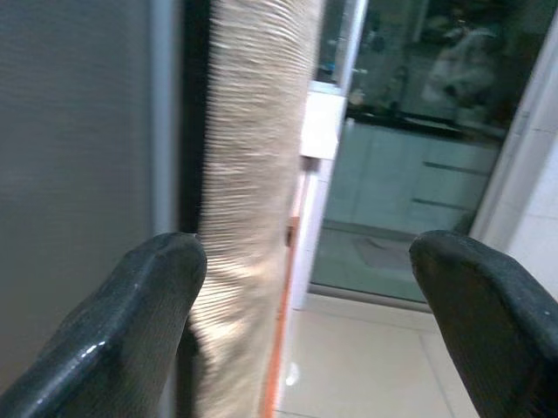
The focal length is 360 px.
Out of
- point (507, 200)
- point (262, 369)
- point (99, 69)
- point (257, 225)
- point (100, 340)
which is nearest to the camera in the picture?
point (100, 340)

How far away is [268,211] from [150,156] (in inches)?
2.25

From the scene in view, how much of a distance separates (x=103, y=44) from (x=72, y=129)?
3.2 centimetres

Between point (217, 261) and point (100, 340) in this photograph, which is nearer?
point (100, 340)

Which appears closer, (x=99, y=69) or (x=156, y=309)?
(x=156, y=309)

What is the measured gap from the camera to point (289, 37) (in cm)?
13.4

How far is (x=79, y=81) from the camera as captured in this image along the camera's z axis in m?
0.120

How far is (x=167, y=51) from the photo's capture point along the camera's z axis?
116mm

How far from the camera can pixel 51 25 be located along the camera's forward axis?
0.372ft

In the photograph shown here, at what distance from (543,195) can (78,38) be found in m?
1.303

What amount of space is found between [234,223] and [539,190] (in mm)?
1237

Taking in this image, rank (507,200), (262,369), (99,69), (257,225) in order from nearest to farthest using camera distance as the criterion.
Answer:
(99,69) < (257,225) < (262,369) < (507,200)

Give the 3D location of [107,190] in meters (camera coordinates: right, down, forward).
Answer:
(-0.068, -0.008, 0.137)

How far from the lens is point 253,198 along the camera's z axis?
0.489 ft

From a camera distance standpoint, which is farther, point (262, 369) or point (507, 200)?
point (507, 200)

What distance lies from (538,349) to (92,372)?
0.228 feet

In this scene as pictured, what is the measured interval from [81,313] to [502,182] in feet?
4.496

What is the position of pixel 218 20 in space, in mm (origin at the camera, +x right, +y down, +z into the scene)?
(-21, -60, 112)

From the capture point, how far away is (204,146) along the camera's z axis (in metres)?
0.128

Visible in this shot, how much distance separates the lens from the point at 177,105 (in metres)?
0.122

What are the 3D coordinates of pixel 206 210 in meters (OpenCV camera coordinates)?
(-0.030, 0.000, 0.138)

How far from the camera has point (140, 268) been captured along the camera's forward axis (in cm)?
7.1

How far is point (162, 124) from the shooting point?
4.93 inches
